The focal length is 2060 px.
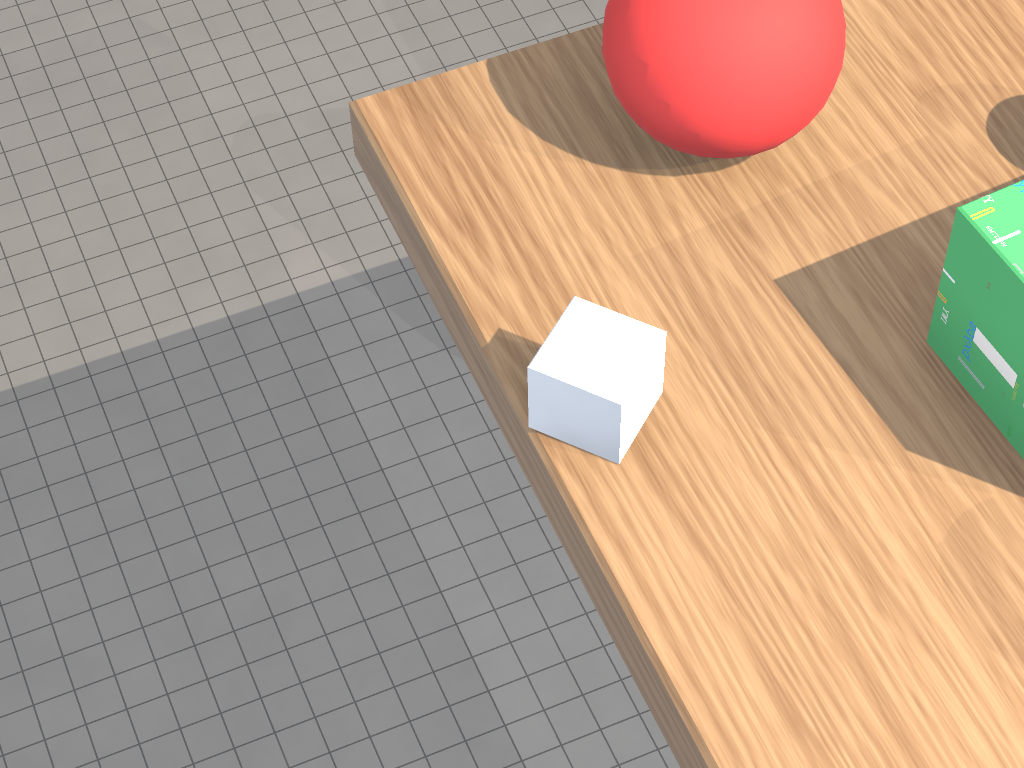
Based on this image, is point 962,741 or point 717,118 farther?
point 717,118

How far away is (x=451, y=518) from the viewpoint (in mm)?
1684

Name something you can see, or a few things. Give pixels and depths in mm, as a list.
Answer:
- block (596,379): 595 mm

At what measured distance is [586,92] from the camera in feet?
2.327

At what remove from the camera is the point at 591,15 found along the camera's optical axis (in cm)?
204.7

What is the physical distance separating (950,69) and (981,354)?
0.144m

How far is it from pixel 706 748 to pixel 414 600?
1.091 meters

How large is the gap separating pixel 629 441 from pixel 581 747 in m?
0.976

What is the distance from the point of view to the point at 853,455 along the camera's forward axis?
0.614 meters

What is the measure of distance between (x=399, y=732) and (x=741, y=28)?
1.017 meters

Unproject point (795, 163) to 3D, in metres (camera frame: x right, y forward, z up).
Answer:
(0.095, 0.687, 0.074)

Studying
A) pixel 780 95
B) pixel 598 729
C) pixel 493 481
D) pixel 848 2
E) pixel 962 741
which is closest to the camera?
pixel 962 741

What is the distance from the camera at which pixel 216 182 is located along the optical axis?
191.8 centimetres

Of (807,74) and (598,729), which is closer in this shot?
(807,74)

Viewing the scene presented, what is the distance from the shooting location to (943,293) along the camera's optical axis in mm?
617

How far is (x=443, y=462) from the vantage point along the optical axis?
171.8cm

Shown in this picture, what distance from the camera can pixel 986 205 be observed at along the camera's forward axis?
1.933ft

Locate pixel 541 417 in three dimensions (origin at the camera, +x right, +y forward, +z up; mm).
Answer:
(9, 615, -10)
